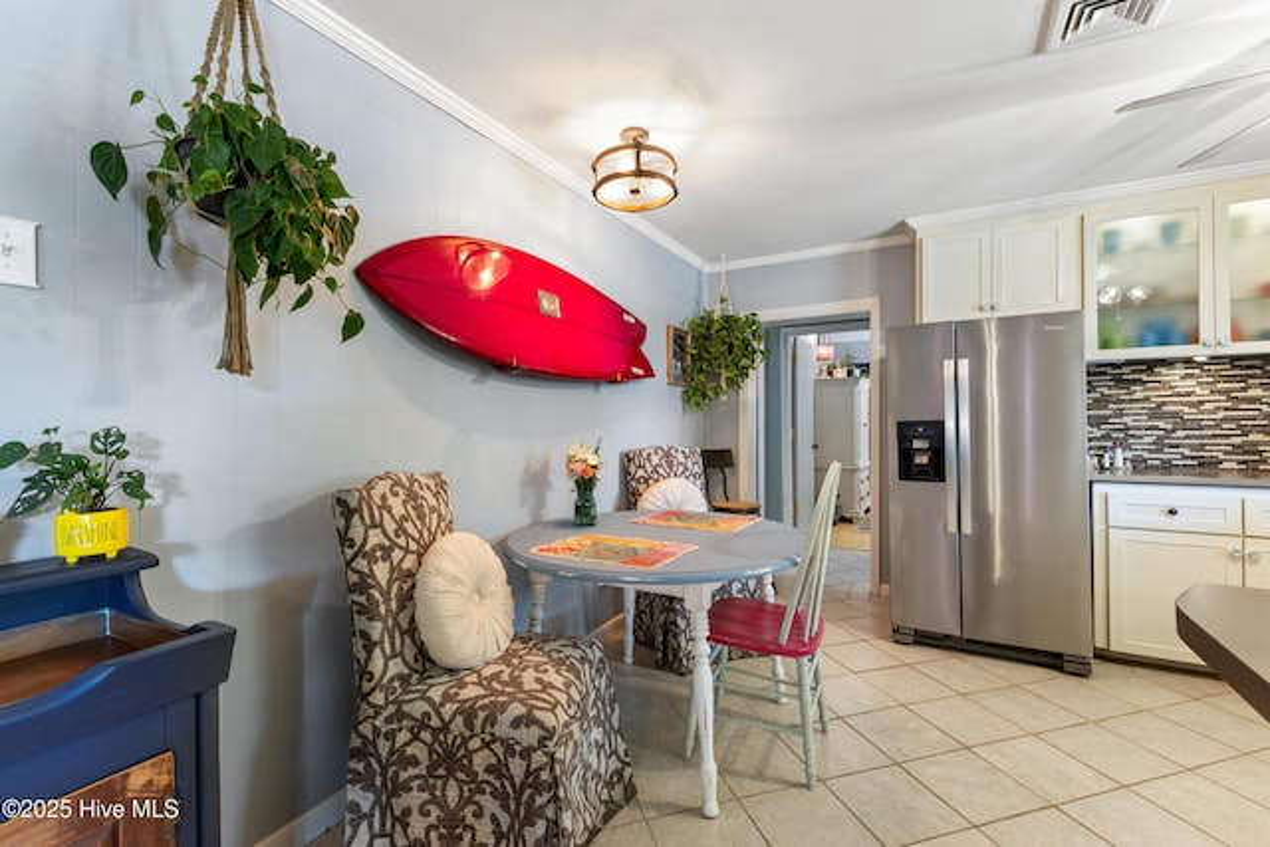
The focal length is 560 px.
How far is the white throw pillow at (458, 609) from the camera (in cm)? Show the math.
Edge pixels: (463, 531), (463, 670)
Real size: about 38.9 cm
Apparent size = 670 - 531 = 139 px
Depth = focal length * real size / apparent size = 560 * 38.9 / 139 = 156.7 cm
